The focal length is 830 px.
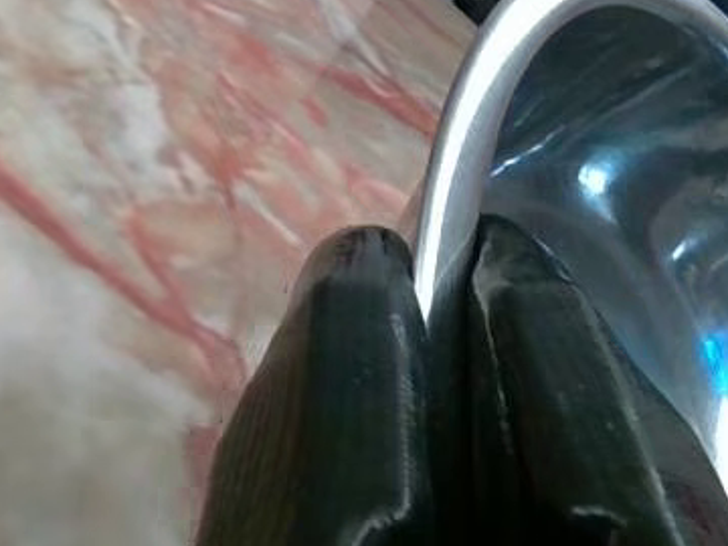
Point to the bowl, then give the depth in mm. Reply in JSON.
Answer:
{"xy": [716, 318], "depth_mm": 202}

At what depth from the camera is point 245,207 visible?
34.5 centimetres

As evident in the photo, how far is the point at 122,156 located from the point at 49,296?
85 millimetres

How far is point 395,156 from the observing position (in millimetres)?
495

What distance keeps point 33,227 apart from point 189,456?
0.089 metres

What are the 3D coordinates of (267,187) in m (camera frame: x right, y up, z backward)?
(-0.044, 0.039, -0.370)

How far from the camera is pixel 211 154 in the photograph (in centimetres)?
35.6

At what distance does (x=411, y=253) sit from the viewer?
0.085 meters

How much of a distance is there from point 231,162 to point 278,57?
142mm

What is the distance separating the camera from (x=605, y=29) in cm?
13.5

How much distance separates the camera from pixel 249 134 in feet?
1.286

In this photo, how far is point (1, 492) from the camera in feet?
0.647

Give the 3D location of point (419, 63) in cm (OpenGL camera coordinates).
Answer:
(4.5, 17.3, -66.0)

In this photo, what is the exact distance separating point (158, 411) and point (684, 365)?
0.480 ft

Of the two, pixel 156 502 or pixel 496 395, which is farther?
pixel 156 502

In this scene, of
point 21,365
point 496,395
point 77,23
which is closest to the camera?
point 496,395

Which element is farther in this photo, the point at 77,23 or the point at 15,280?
the point at 77,23

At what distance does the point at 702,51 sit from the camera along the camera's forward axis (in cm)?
15.8
